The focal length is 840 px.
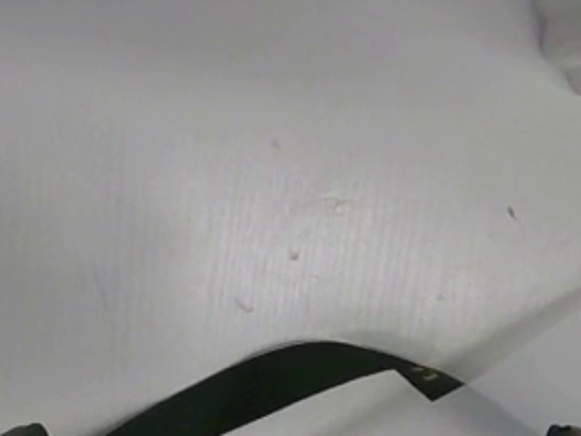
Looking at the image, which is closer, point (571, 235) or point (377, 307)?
point (377, 307)

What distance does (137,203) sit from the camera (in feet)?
1.08

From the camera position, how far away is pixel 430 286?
36.4 cm

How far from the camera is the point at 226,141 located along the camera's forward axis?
1.105ft

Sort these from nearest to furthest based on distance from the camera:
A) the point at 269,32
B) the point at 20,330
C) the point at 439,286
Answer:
the point at 20,330 → the point at 269,32 → the point at 439,286

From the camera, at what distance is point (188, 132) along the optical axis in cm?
33.3

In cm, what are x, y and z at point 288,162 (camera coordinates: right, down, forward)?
(-0.1, -2.1, 34.4)

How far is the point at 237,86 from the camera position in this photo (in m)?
0.34

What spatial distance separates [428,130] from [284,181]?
67 millimetres

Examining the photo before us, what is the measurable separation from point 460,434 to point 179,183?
169 mm

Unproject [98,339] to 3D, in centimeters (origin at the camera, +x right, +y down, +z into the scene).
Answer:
(-7.5, 4.8, 32.6)

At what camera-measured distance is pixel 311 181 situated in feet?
1.14

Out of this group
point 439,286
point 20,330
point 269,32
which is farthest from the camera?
point 439,286

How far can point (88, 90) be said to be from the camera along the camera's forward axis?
1.056 ft

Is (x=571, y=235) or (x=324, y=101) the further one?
(x=571, y=235)

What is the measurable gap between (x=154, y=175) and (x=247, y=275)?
5.4cm

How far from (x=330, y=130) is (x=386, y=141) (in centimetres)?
2.4

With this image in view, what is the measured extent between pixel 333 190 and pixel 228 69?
0.06m

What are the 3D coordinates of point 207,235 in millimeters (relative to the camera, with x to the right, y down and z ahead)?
(-33, 7, 336)

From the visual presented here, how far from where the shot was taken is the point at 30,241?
318mm

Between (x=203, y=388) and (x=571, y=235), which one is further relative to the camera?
(x=571, y=235)

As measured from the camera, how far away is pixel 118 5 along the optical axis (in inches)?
12.75

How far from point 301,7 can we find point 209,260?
105mm
